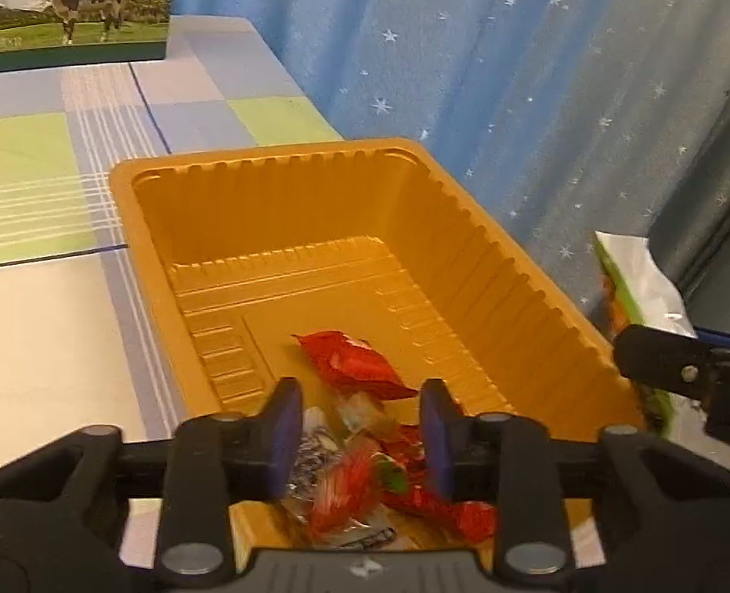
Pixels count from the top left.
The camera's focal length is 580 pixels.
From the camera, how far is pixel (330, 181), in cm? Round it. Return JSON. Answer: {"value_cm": 37}
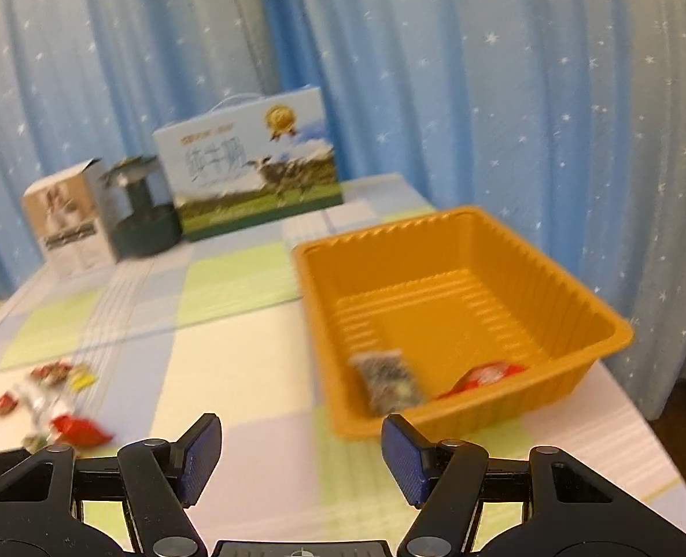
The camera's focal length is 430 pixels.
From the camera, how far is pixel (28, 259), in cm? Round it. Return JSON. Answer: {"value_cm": 115}
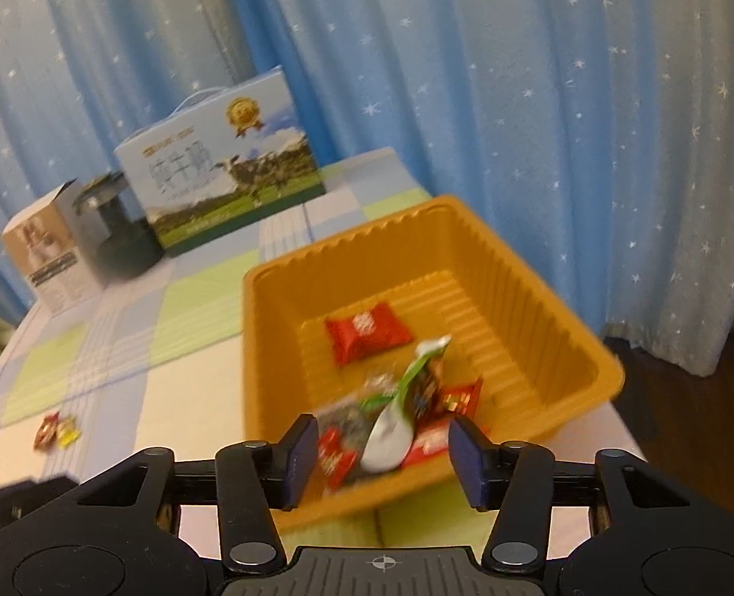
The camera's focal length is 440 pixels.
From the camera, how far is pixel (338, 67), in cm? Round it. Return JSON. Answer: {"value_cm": 72}
